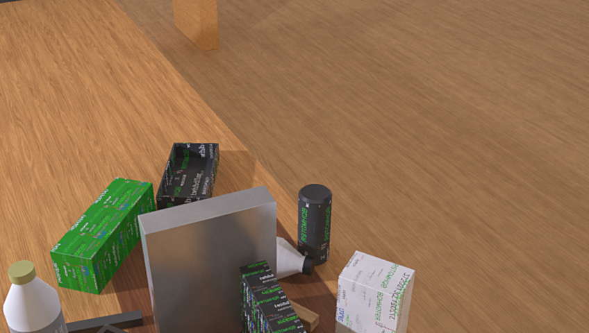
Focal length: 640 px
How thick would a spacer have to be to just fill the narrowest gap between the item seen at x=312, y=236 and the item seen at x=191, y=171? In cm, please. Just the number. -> 19.4
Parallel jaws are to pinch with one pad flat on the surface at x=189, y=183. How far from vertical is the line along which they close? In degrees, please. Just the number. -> 0
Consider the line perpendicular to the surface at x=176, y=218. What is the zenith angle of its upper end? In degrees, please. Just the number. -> 0
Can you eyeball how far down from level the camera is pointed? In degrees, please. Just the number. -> 33
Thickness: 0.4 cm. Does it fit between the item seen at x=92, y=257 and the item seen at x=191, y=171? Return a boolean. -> True
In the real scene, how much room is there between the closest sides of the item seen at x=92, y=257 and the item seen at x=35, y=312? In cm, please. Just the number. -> 11.3
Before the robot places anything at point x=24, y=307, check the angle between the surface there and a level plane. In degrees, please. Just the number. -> 62
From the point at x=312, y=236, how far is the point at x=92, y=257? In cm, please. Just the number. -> 33.6
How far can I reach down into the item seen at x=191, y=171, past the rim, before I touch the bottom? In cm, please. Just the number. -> 3.5
